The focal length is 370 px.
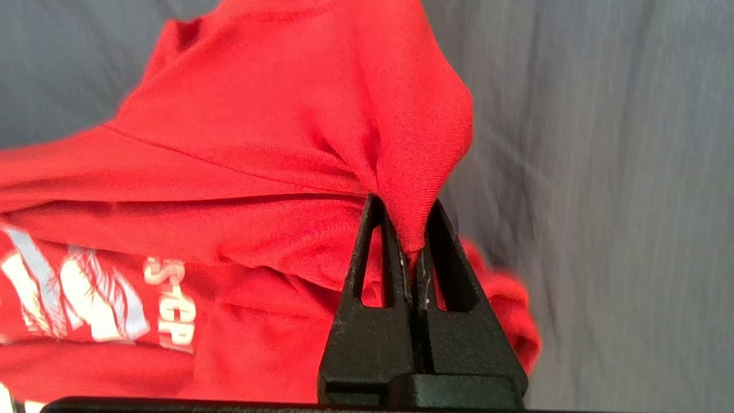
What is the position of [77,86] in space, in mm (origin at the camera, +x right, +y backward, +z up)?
(-195, -245, 81)

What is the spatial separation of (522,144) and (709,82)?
82 millimetres

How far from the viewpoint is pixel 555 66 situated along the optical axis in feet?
0.603

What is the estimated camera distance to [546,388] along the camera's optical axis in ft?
0.633

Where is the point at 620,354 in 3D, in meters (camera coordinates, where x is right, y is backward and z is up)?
(0.125, -0.183, -0.073)

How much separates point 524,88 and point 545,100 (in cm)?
1.2

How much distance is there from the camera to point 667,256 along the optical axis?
17.4cm

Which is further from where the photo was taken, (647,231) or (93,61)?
(93,61)

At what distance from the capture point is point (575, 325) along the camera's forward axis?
0.187m

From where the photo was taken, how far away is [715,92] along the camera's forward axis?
6.53 inches

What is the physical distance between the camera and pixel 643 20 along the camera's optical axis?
0.173 m

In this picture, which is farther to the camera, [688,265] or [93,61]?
[93,61]

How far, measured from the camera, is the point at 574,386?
0.621 feet

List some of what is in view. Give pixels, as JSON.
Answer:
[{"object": "garment", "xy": [320, 125]}]

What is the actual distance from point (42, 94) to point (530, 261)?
331 mm

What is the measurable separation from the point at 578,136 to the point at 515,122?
0.030 m

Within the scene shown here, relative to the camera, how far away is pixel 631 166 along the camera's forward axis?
176 millimetres
